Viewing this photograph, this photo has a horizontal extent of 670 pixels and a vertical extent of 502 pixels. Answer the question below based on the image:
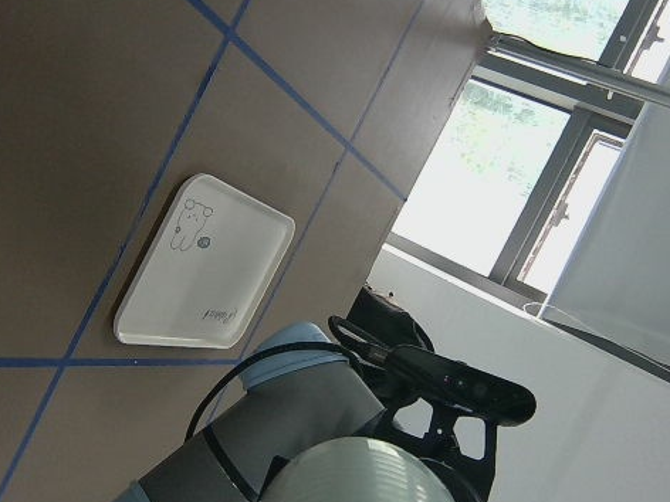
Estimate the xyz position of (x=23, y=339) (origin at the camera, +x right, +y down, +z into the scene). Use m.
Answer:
(-0.309, 0.088, 0.641)

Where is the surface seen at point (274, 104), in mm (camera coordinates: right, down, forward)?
(-76, -186, 830)

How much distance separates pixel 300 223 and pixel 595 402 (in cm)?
163.0

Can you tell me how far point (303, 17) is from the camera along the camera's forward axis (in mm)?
797

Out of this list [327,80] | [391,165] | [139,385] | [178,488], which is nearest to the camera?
[178,488]

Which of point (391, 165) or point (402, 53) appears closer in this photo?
point (402, 53)

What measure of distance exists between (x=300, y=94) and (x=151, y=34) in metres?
0.293

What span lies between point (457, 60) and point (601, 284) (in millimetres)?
1351

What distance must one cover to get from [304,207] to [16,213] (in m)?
0.519

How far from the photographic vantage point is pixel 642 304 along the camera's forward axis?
2289 mm

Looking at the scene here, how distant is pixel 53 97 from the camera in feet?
1.786

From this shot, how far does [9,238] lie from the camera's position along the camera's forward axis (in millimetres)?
571

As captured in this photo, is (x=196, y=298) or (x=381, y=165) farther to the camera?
(x=381, y=165)

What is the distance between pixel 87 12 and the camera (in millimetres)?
536

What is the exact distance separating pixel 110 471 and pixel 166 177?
43.9 cm

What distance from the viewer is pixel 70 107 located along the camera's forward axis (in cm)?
56.3

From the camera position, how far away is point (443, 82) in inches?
50.78

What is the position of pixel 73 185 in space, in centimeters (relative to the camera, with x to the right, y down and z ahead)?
(-24.4, -6.2, 60.6)

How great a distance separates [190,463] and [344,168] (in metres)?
0.665

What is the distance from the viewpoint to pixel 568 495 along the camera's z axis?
2.261 m

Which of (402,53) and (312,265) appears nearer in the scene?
(402,53)

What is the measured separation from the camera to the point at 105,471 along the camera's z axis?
88.1cm

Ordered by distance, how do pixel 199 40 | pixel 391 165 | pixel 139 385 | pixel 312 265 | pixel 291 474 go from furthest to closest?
pixel 391 165, pixel 312 265, pixel 139 385, pixel 199 40, pixel 291 474
